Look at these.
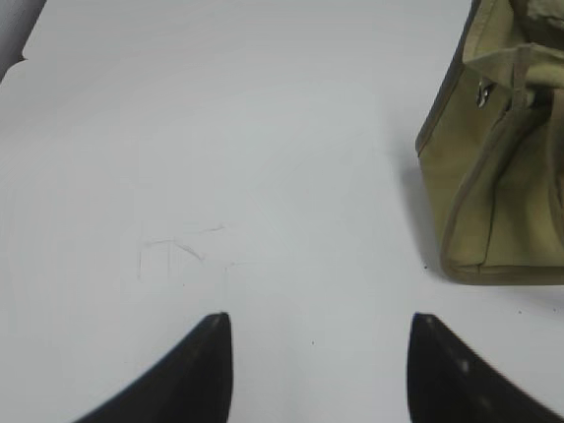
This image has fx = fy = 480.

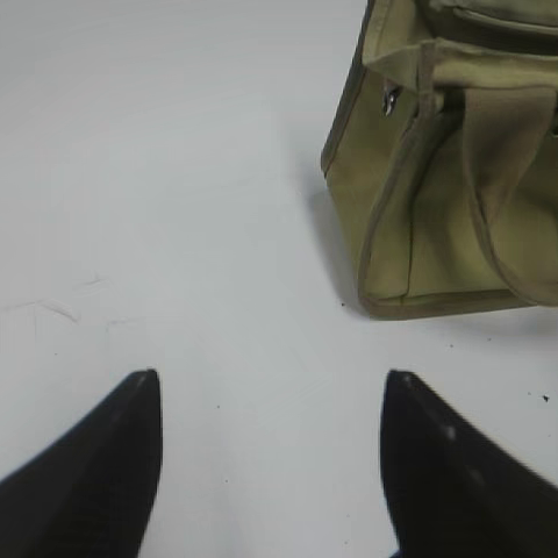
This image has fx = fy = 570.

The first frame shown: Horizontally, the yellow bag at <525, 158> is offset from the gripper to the right.
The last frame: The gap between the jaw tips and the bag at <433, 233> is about 26.0 cm.
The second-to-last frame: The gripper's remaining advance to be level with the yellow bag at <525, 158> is 20.3 cm.
